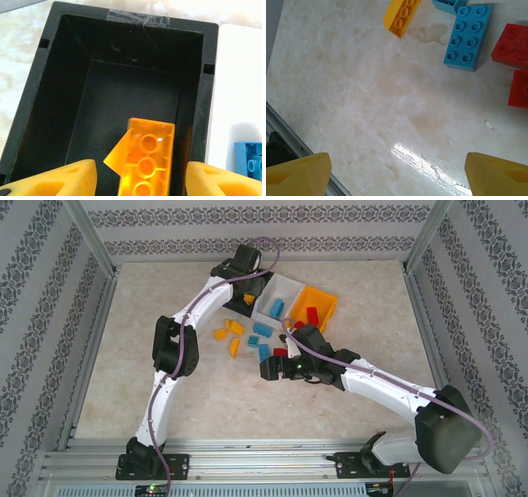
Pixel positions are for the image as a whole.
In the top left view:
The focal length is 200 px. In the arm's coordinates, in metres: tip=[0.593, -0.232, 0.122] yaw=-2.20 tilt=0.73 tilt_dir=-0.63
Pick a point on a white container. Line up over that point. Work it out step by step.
White container: at (253, 76)
Spot straight below the gripper: (141, 166)
Offset right in the picture ≈ 0.117 m
Offset up in the picture ≈ 0.086 m
Picture right, in the arm's axes = (cos(yaw), sin(yaw)) = (cos(-2.20), sin(-2.20)) = (-0.589, -0.808)
Picture up, in the arm's axes = (-sin(yaw), cos(yaw)) = (0.808, -0.589)
Move = offset right · picture right + offset up · picture up = 0.117 · (-0.589, -0.808) + 0.086 · (0.808, -0.589) = (0.001, -0.145) m
New position = tip + move = (0.593, -0.232) + (0.001, -0.145) = (0.594, -0.377) m
Distance to move = √(0.001² + (-0.145)²) = 0.145 m
Lined up before the move (within 0.02 m)? 0.145 ≥ 0.02, so no
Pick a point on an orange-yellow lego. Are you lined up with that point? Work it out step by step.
Orange-yellow lego: at (146, 169)
Spot straight below the gripper: (141, 166)
Offset right in the picture ≈ 0.003 m
Offset up in the picture ≈ -0.003 m
Picture right, in the arm's axes = (cos(yaw), sin(yaw)) = (cos(-2.20), sin(-2.20)) = (-0.589, -0.808)
Picture up, in the arm's axes = (-sin(yaw), cos(yaw)) = (0.808, -0.589)
Move = offset right · picture right + offset up · picture up = 0.003 · (-0.589, -0.808) + (-0.003) · (0.808, -0.589) = (-0.004, -0.001) m
New position = tip + move = (0.593, -0.232) + (-0.004, -0.001) = (0.589, -0.233) m
Distance to move = √((-0.004)² + (-0.001)²) = 0.004 m
Lined up (within 0.02 m)? 0.004 < 0.02, so yes
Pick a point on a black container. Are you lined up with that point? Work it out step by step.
Black container: at (133, 21)
Spot straight below the gripper: (141, 166)
Offset right in the picture ≈ -0.007 m
Offset up in the picture ≈ 0.098 m
Picture right, in the arm's axes = (cos(yaw), sin(yaw)) = (cos(-2.20), sin(-2.20)) = (-0.589, -0.808)
Picture up, in the arm's axes = (-sin(yaw), cos(yaw)) = (0.808, -0.589)
Move = offset right · picture right + offset up · picture up = -0.007 · (-0.589, -0.808) + 0.098 · (0.808, -0.589) = (0.083, -0.052) m
New position = tip + move = (0.593, -0.232) + (0.083, -0.052) = (0.676, -0.284) m
Distance to move = √(0.083² + (-0.052)²) = 0.098 m
Lined up (within 0.02 m)? 0.098 ≥ 0.02, so no
